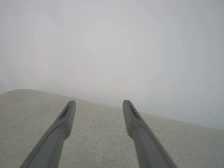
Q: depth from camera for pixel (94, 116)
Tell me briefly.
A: Seen from the camera, pixel (94, 116) lies at a depth of 34.7 centimetres.
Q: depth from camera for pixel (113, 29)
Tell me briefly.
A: Seen from the camera, pixel (113, 29) lies at a depth of 43.6 centimetres.
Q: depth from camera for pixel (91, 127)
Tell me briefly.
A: Seen from the camera, pixel (91, 127) lies at a depth of 30.3 centimetres.
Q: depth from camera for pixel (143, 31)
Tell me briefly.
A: Seen from the camera, pixel (143, 31) lies at a depth of 41.5 centimetres.
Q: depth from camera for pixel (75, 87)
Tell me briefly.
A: Seen from the camera, pixel (75, 87) lies at a depth of 59.8 centimetres.
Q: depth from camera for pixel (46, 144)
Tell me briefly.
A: Seen from the camera, pixel (46, 144) lies at a depth of 6.2 centimetres.
